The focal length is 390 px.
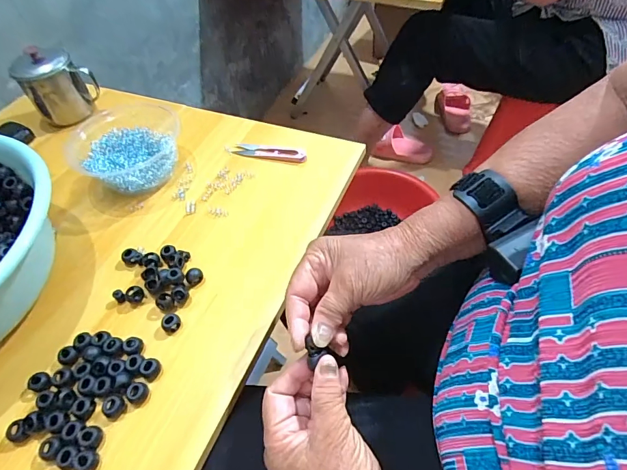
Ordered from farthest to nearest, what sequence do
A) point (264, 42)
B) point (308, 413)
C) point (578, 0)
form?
point (264, 42), point (578, 0), point (308, 413)

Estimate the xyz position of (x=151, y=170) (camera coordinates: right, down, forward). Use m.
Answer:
(-0.203, -0.081, 0.493)

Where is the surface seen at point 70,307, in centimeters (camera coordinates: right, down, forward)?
(-25.6, 7.7, 41.5)

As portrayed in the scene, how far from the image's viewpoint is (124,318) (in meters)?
0.392

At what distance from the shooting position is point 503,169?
1.026 ft

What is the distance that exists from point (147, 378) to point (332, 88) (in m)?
1.388

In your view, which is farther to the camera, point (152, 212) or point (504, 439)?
point (152, 212)

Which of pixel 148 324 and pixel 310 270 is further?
pixel 148 324

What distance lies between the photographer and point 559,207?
0.226 m

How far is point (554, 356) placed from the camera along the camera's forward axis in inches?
7.50

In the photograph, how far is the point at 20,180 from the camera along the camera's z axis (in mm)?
426

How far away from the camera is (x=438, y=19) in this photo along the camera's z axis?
943 millimetres

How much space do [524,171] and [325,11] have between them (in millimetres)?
982

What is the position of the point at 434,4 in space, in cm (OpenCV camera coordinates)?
(26.3, -50.3, 85.9)

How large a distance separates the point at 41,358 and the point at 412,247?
0.361 meters

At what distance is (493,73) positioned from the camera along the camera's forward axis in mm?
902

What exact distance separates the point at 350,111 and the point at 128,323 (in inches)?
49.62

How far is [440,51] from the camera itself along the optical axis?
93.3cm

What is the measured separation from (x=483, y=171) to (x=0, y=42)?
73.3cm

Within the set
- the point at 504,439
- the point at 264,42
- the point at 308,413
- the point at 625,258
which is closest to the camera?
the point at 625,258

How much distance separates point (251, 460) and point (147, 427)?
0.302ft

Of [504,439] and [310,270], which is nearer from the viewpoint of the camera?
[504,439]

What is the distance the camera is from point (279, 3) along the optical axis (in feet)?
4.090
